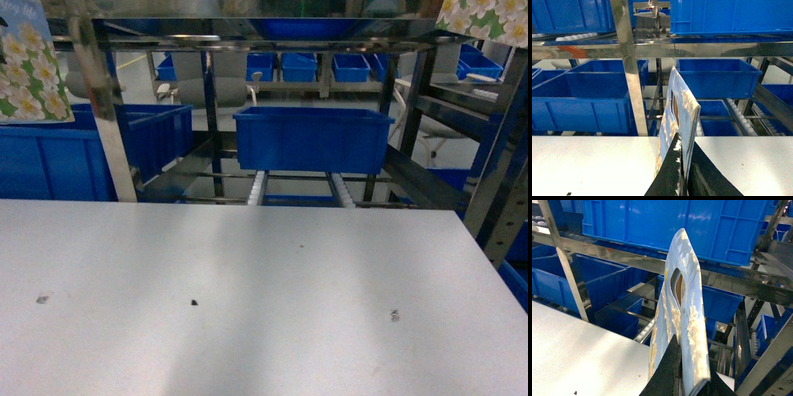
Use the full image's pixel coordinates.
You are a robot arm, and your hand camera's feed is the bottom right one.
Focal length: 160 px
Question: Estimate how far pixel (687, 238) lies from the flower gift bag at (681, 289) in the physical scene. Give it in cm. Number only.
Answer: 3.5

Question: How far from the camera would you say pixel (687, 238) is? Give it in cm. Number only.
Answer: 11.0

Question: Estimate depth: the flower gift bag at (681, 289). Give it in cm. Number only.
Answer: 11.7

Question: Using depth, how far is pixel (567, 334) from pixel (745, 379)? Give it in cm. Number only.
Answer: 64.7

